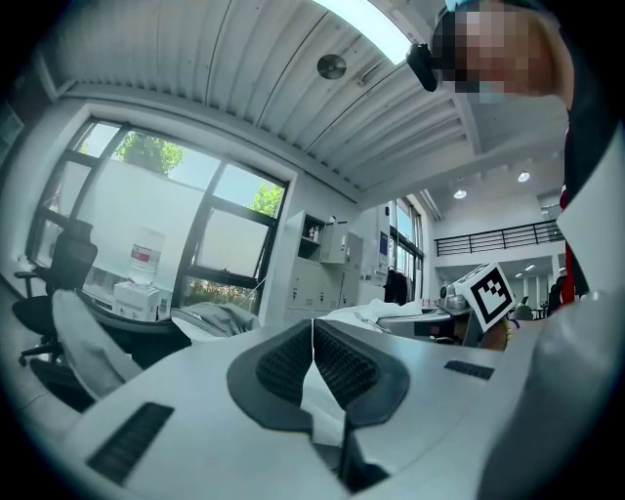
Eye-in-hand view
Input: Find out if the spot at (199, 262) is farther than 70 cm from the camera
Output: yes
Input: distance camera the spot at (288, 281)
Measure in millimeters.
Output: approx. 1305 mm
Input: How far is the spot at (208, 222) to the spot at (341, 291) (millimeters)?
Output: approx. 1873 mm
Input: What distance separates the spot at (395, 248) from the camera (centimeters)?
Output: approx. 374.9 cm
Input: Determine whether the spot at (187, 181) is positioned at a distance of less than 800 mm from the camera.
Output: no
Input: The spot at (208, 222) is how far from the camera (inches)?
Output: approx. 65.4 in
